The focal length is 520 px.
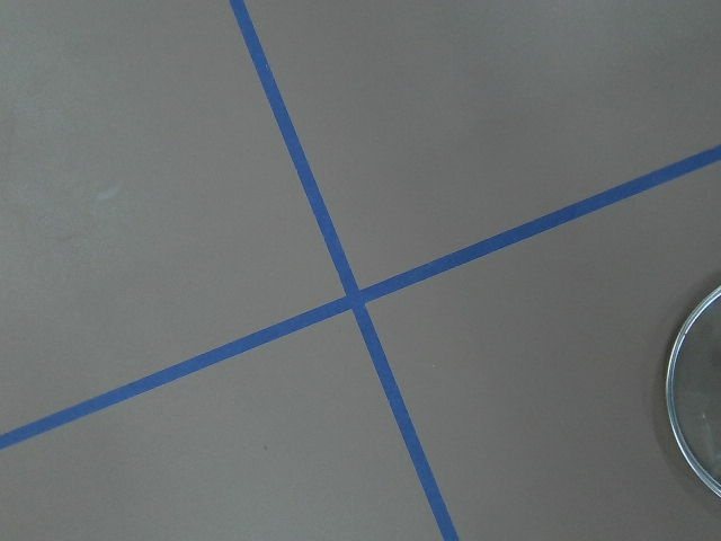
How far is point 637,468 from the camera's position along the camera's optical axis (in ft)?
1.194

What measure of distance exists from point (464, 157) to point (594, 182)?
93 millimetres

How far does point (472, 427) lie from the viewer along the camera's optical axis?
0.373 meters

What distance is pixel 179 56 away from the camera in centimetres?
39.7

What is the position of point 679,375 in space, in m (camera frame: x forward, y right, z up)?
(0.362, 0.222, -0.072)

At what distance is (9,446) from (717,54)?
0.596m

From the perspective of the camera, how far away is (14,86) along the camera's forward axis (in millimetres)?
406

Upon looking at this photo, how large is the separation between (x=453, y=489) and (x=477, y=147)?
0.246 m

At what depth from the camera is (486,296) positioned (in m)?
0.375

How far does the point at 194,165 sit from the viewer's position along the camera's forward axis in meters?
0.393

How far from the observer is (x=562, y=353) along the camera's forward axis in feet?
1.214

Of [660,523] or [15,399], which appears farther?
[15,399]

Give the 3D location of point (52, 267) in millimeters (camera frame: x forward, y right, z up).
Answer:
(399, -235, 4)

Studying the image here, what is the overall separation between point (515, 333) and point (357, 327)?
113 millimetres

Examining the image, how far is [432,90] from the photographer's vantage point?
0.383m

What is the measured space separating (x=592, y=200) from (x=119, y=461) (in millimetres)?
395

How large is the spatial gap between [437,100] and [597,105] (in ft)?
0.373

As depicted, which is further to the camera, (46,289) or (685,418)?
(46,289)

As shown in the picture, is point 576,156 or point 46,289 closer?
point 576,156

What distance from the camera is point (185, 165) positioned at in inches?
15.51

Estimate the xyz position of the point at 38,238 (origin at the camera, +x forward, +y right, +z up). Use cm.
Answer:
(40.0, -24.7, 2.6)
